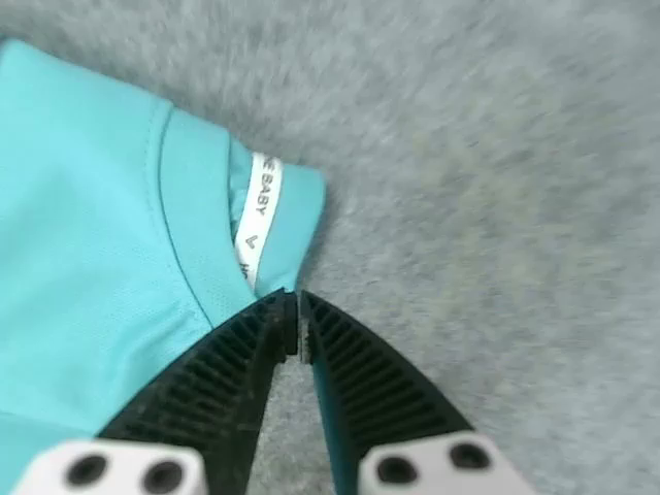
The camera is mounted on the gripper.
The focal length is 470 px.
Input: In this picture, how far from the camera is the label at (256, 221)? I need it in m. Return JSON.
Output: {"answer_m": 0.158}
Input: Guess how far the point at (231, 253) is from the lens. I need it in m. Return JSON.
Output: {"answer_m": 0.158}
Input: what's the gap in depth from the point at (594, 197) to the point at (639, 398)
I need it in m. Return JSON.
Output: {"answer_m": 0.036}
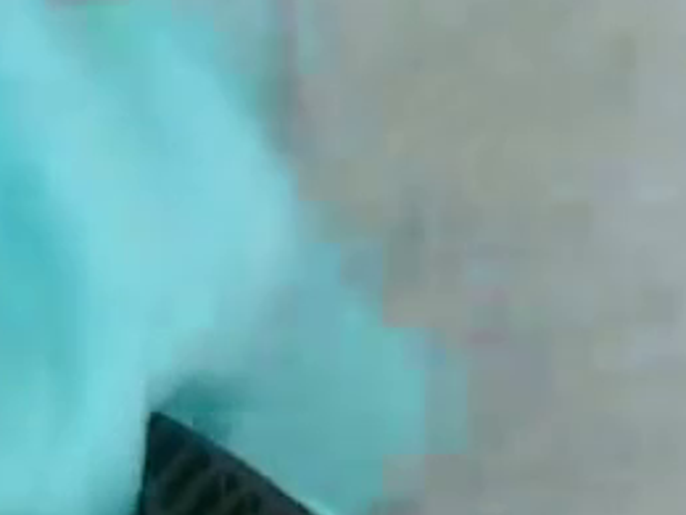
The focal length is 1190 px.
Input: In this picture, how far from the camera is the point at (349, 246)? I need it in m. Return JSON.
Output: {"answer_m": 0.267}
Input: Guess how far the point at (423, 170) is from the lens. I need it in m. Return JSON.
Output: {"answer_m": 0.277}
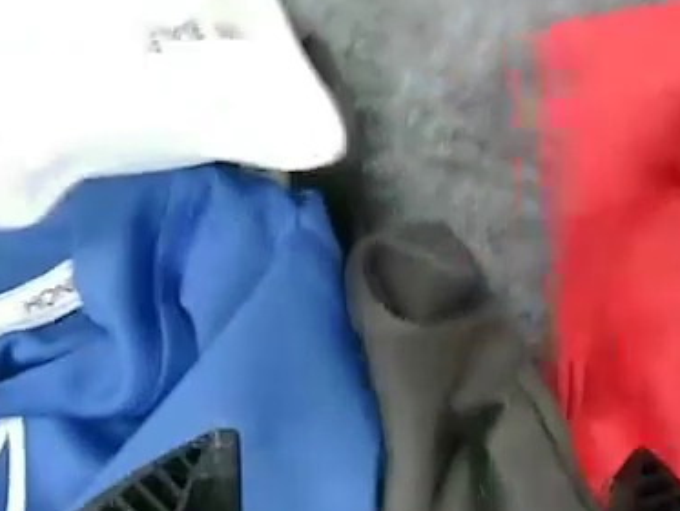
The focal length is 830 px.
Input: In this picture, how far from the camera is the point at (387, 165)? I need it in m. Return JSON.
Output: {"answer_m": 0.174}
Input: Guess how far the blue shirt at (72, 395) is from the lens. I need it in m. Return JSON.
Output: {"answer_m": 0.172}
